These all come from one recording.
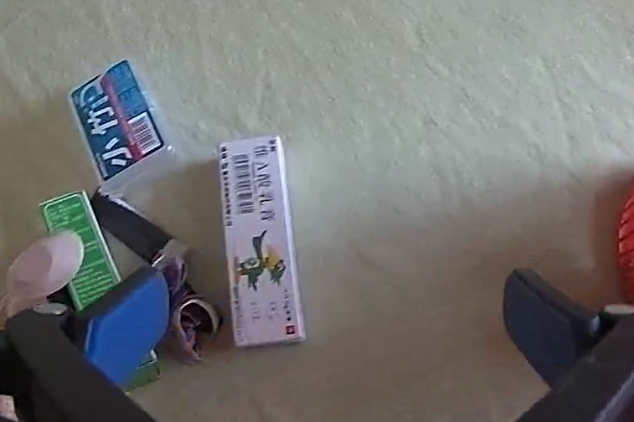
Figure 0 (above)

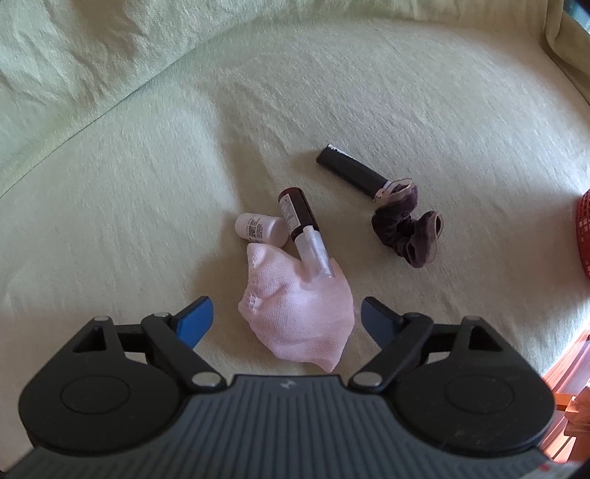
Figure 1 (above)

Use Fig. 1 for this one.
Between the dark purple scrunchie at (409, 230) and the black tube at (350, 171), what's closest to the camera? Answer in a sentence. Looking at the dark purple scrunchie at (409, 230) and the black tube at (350, 171), the camera sits closer to the dark purple scrunchie.
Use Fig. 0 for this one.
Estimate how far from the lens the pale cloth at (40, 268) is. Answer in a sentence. The pale cloth at (40, 268) lies at roughly 323 mm from the camera.
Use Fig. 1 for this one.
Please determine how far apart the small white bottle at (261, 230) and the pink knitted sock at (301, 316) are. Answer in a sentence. The straight-line distance between the small white bottle at (261, 230) and the pink knitted sock at (301, 316) is 80 mm.
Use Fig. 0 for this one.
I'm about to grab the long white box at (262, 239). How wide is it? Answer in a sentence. A grasp on the long white box at (262, 239) requires a jaw opening of about 40 mm.
